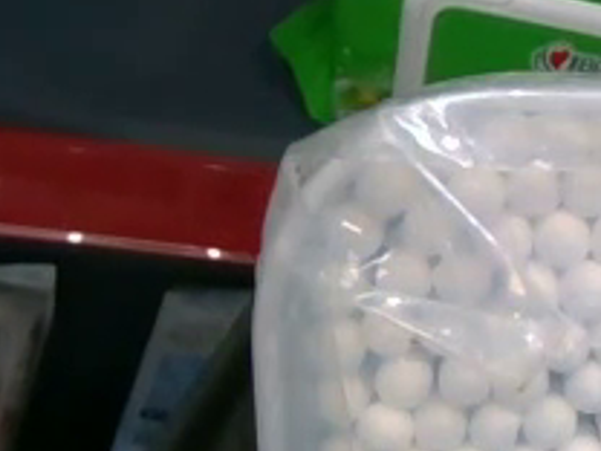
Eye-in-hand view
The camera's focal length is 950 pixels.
From the viewpoint of this photo, the point at column 218, row 212 is 0.367 meters away.
Relative to the camera, the point at column 174, row 336 sits at a depth of 0.781 meters.
Depth-wise, of the point at column 36, row 137 and the point at column 195, row 328, the nearer is the point at column 36, row 137.
In camera coordinates, the point at column 140, row 18 has a depth of 0.419 meters.
The point at column 131, row 437 lies at roughly 0.713 meters from the camera.
The point at column 41, row 354 sits 0.815 meters from the camera.
